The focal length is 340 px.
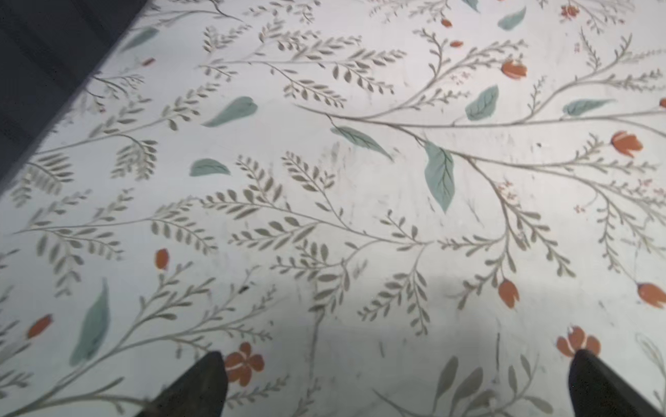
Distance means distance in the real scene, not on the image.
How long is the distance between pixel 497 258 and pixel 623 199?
2.67 inches

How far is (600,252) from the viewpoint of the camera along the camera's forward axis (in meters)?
0.133

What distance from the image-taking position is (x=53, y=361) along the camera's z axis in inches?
6.60

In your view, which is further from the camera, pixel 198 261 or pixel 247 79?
pixel 247 79

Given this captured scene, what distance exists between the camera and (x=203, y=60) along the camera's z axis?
9.95 inches

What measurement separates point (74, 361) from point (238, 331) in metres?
0.066

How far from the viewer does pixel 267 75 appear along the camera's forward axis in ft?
0.762

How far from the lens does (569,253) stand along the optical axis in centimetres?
13.6

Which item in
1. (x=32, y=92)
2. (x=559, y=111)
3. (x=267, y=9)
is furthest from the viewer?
(x=32, y=92)

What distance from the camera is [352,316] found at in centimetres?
14.7

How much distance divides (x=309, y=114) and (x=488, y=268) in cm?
12.9

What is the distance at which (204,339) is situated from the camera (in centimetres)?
15.7

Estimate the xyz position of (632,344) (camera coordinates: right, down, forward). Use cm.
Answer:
(11.2, 4.8, 11.6)

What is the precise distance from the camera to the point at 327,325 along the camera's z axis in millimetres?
147

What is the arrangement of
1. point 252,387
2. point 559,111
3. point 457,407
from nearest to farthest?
point 457,407, point 252,387, point 559,111

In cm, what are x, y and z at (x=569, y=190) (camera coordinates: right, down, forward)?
(11.4, -0.8, 14.8)

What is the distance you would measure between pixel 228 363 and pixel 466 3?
0.836 ft

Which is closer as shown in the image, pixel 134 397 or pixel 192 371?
pixel 192 371

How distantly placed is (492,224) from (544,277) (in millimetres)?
30

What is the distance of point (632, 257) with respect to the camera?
0.128 m

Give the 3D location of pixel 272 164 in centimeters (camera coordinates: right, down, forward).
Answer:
(-3.1, -2.3, 19.5)

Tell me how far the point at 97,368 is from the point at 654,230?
23.9 cm

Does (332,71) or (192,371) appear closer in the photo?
(192,371)
